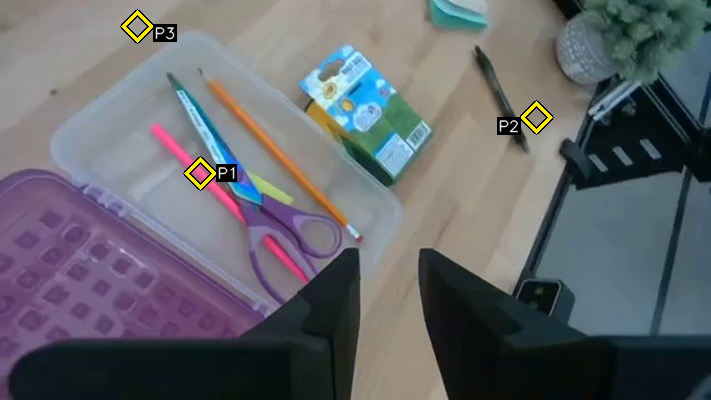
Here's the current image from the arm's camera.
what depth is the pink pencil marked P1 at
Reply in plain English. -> 26.4 cm from the camera.
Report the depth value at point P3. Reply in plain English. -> I'd say 27.2 cm.
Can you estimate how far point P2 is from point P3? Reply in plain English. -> About 44.0 cm, straight-line.
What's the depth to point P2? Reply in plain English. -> Somewhere near 45.8 cm.
